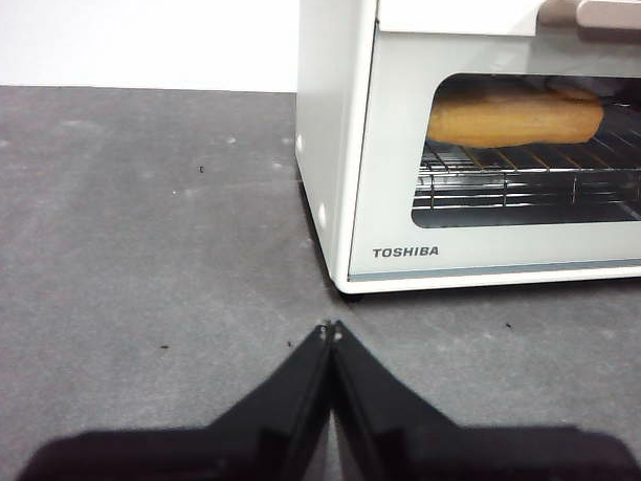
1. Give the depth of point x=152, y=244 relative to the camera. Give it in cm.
36.2
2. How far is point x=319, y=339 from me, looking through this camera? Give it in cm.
11.6
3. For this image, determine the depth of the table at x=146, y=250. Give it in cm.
35.5
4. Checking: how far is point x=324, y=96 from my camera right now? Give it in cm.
28.8
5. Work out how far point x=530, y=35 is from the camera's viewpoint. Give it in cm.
21.9
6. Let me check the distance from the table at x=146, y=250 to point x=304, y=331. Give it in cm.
14.2
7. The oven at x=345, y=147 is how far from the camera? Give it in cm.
23.9
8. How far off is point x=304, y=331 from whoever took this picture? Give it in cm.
29.3
